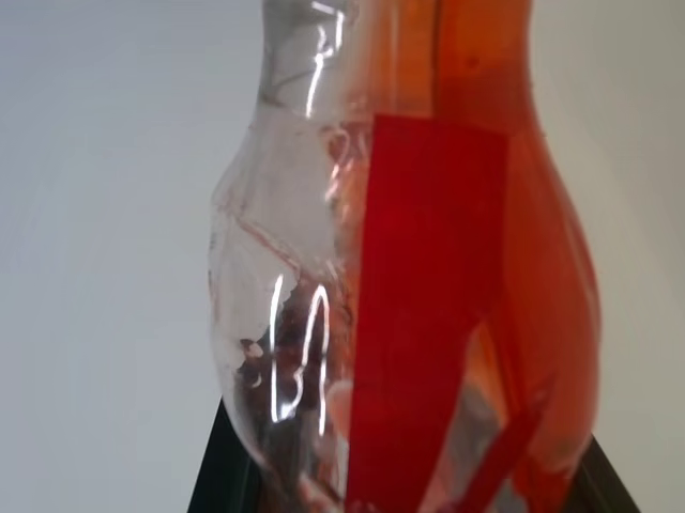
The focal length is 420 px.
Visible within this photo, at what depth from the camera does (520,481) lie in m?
0.060

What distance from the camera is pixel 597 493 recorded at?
63mm

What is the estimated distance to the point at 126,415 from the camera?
0.833ft

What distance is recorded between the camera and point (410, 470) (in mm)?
60

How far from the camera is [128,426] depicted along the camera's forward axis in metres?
0.253

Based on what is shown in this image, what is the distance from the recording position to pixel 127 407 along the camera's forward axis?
0.254 m

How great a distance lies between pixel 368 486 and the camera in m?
0.058

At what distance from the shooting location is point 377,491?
0.187 feet
